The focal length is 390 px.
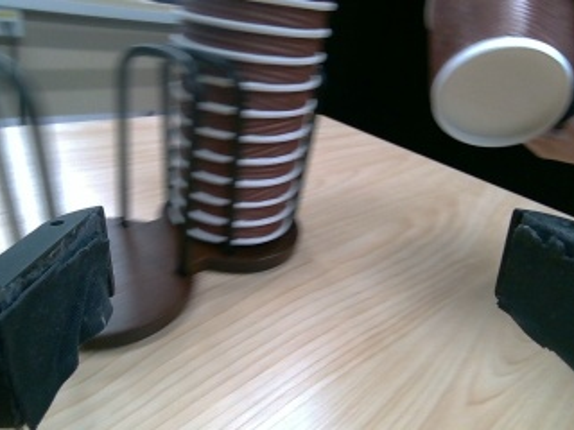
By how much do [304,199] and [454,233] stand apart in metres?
0.141

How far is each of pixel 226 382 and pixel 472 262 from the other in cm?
23.2

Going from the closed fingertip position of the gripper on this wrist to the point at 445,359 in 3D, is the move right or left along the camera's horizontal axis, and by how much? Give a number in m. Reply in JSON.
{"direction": "right", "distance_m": 0.085}

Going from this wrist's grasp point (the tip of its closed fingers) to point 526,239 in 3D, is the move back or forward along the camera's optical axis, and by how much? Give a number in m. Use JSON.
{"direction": "back", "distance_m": 0.028}

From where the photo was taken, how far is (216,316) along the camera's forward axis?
0.720 ft

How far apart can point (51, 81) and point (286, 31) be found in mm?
1446

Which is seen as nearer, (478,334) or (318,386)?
(318,386)

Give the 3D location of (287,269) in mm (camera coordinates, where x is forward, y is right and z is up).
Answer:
(270, 0, -38)

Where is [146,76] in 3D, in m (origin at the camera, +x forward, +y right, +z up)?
(1.545, -0.572, 0.565)

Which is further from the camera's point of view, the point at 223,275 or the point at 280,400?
the point at 223,275

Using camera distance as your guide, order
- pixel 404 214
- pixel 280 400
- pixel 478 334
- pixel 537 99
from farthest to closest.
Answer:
pixel 404 214 → pixel 478 334 → pixel 537 99 → pixel 280 400

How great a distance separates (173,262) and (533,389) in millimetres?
212

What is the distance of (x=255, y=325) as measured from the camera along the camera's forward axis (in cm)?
21.9

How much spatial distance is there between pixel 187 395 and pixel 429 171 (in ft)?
1.407

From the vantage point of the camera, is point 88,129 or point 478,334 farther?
point 88,129

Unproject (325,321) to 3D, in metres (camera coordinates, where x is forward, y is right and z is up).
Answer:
(0.232, 0.023, -0.063)

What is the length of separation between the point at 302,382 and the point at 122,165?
0.549 feet

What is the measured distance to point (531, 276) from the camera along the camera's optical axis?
0.084m

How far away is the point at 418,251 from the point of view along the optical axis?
32.4 cm

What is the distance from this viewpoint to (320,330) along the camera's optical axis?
22.4 cm

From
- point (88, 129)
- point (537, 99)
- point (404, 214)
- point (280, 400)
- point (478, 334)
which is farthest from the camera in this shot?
point (88, 129)

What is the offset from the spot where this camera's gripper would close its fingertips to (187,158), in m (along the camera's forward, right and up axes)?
(0.084, -0.054, 0.031)

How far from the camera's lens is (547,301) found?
0.263ft

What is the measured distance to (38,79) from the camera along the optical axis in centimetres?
128.3

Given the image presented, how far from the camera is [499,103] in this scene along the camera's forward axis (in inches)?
8.26

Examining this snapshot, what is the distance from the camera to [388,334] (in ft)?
0.760

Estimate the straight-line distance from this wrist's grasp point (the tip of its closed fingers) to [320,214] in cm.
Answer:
24.1
